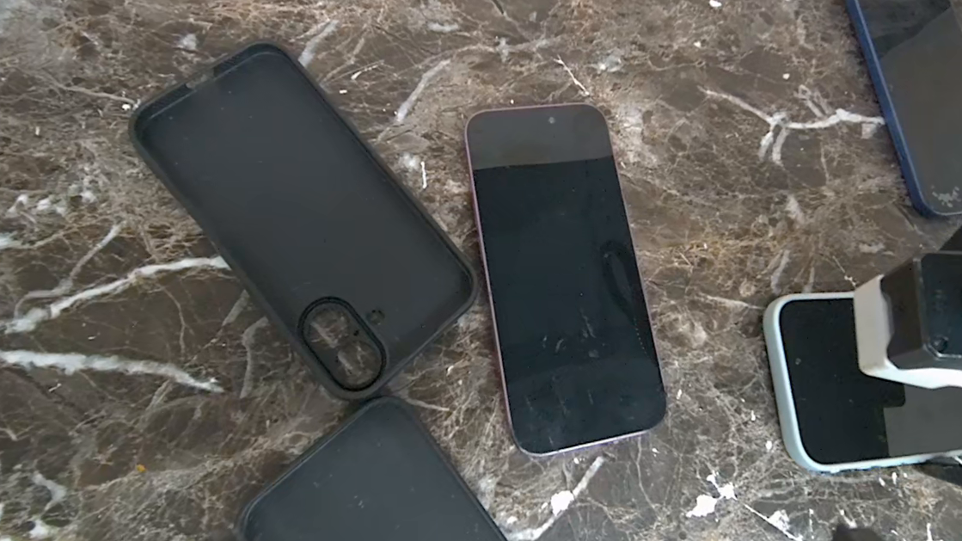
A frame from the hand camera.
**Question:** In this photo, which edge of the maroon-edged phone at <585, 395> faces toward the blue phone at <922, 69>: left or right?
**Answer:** Right

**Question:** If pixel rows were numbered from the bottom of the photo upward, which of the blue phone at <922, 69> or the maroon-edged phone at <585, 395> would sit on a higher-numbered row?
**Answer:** The blue phone

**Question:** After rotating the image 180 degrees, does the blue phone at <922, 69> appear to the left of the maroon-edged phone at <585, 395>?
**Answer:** Yes

